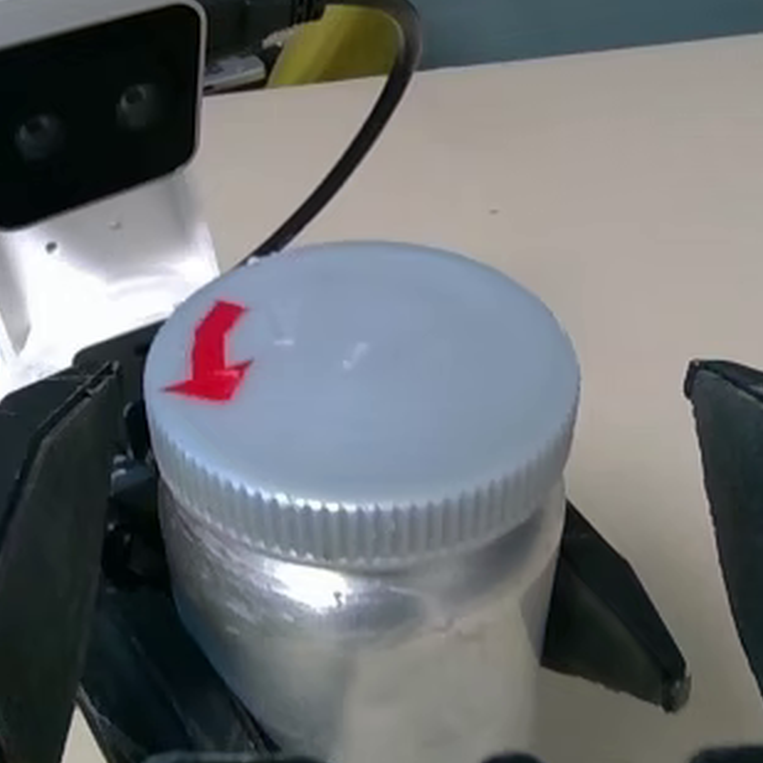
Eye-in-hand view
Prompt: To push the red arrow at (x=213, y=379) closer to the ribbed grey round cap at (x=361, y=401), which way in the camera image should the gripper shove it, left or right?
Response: Right

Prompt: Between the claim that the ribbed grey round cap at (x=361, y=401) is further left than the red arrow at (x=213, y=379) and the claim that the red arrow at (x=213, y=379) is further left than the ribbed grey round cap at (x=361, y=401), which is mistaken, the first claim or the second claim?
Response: The first claim

